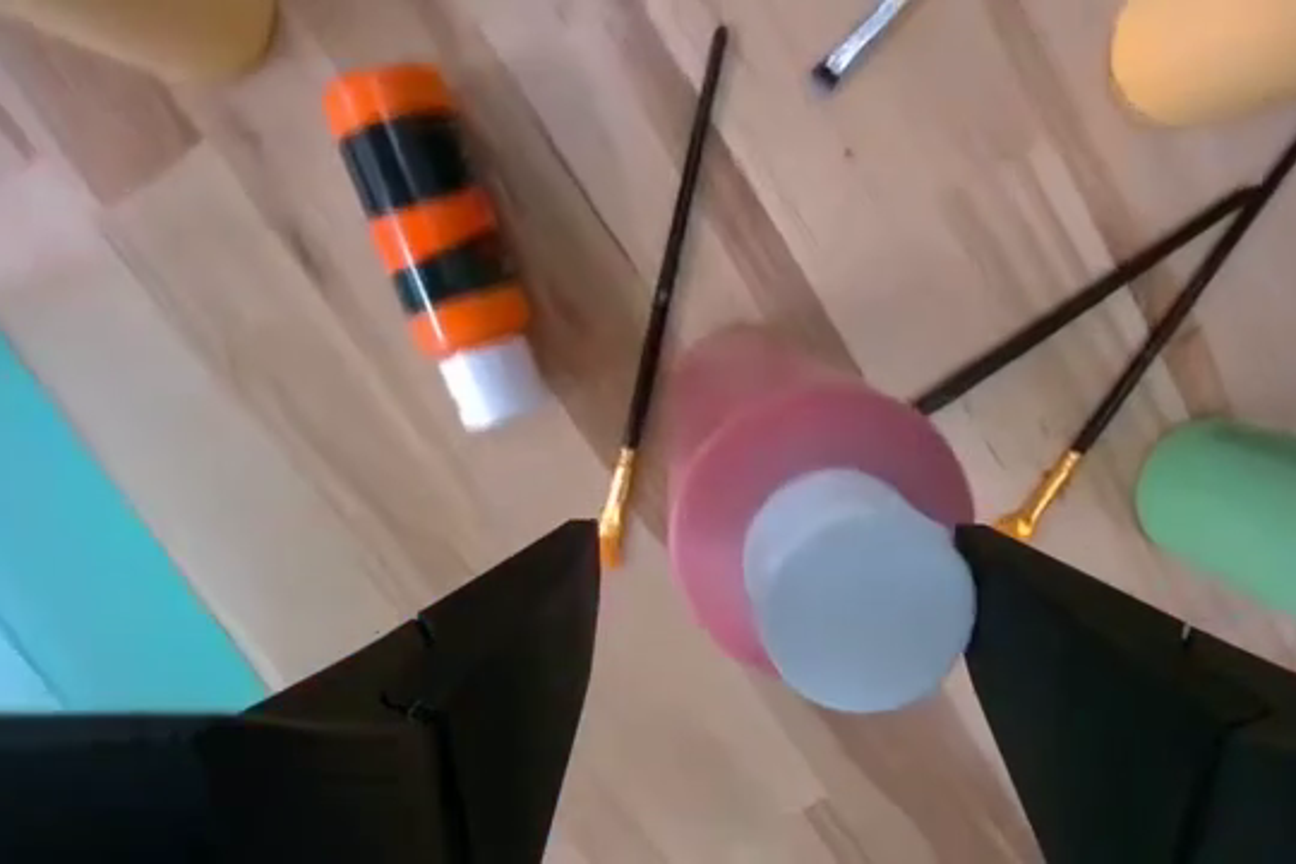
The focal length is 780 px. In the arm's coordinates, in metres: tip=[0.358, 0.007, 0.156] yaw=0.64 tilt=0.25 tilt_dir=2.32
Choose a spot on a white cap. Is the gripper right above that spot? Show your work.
White cap: pixel (855, 589)
Where the gripper would land: (782, 573)
Gap right in the image ≈ 0.008 m
Gap up in the image ≈ 0.003 m
Image right, in the arm's axes = (cos(yaw), sin(yaw)) = (cos(0.64), sin(0.64)) = (0.802, 0.597)
Image up, in the arm's axes = (-sin(yaw), cos(yaw)) = (-0.597, 0.802)
Move = gap right * image right + gap up * image up = 0.008 * (0.802, 0.597) + 0.003 * (-0.597, 0.802) = (0.005, 0.007) m
New position = tip + move = (0.358, 0.007) + (0.005, 0.007) = (0.363, 0.014) m
Length of the move = sqrt(0.005^2 + 0.007^2) = 0.009 m
Lined up (within 0.02 m)? 0.009 < 0.02, so yes
